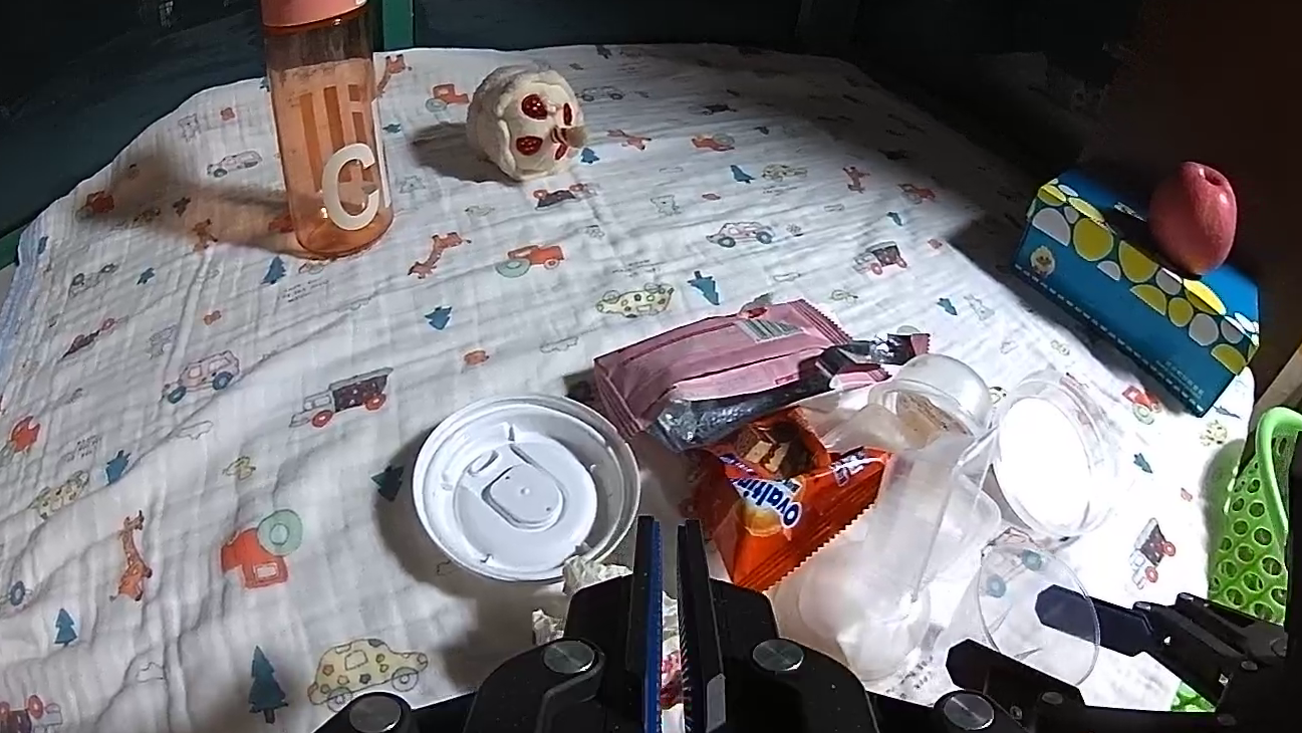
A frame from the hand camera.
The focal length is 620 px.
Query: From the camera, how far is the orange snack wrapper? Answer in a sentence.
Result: The camera's distance to the orange snack wrapper comes out to 22.0 cm.
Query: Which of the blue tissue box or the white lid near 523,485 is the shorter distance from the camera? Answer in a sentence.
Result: Comparing the blue tissue box with the white lid near 523,485, the nearer to the camera is the white lid.
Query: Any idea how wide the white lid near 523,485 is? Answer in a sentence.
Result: In reality, the white lid near 523,485 is 9.7 cm wide.
